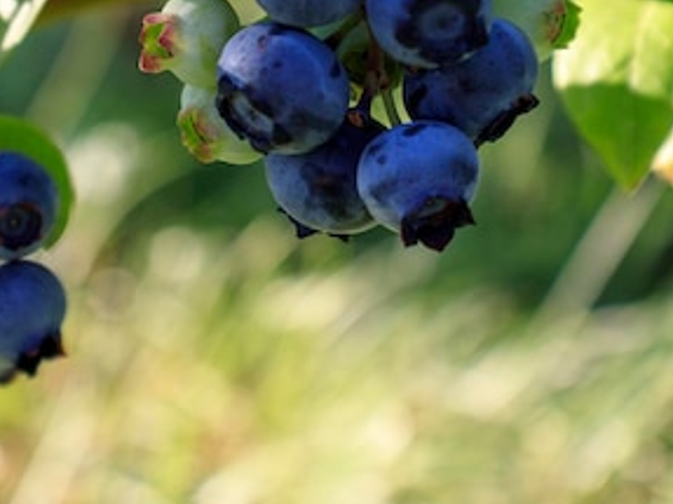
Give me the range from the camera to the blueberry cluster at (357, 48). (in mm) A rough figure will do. 281 mm
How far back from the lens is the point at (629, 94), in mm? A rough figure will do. 324 mm
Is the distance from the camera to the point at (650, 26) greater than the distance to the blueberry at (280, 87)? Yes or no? yes
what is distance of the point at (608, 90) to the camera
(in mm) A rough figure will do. 325 mm
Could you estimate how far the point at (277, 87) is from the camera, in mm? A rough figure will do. 259 mm
